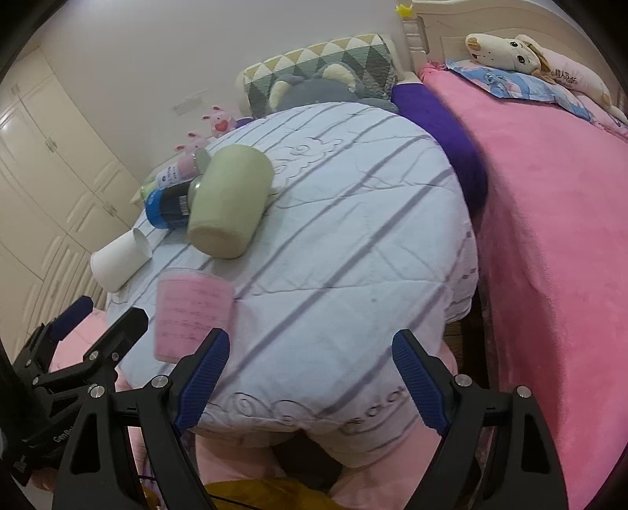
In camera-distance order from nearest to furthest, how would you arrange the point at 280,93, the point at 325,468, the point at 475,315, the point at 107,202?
the point at 325,468 → the point at 475,315 → the point at 280,93 → the point at 107,202

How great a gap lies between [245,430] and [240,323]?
0.293ft

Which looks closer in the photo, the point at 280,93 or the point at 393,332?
the point at 393,332

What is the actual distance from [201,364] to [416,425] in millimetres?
233

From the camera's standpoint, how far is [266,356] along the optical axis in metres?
0.163

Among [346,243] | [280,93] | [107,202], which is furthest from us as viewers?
[107,202]

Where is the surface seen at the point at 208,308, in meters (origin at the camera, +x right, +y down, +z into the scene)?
(-0.075, 0.030, 0.168)

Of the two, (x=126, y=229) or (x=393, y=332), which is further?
(x=126, y=229)

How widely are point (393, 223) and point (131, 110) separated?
1888 millimetres

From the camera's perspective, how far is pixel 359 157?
25.1 centimetres

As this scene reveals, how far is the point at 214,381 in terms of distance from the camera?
0.092 m

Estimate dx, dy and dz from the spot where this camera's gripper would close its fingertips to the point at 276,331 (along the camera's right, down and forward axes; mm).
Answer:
(-25, 9, 42)

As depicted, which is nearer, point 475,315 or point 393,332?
point 393,332

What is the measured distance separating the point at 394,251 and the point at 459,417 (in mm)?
136

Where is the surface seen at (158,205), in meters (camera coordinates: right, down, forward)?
(-0.198, -0.084, 0.267)

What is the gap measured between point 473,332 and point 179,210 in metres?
0.858

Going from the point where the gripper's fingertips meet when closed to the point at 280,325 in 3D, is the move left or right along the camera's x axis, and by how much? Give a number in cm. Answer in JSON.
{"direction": "left", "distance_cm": 2.2}

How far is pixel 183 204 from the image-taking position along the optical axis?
249 mm

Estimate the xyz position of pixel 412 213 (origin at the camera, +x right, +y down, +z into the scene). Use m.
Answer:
(0.087, -0.047, 0.186)

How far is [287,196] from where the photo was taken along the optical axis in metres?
0.254

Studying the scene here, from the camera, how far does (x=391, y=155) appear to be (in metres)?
0.234

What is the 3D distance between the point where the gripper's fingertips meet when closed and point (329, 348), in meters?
0.031

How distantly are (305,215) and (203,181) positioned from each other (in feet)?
0.359

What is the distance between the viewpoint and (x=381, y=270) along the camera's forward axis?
17.0 centimetres

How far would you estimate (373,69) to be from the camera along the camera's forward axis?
691 mm

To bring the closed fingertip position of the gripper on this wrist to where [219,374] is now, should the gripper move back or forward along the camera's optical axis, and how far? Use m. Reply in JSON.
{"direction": "back", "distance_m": 0.031}

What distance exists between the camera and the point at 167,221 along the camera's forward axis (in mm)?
277
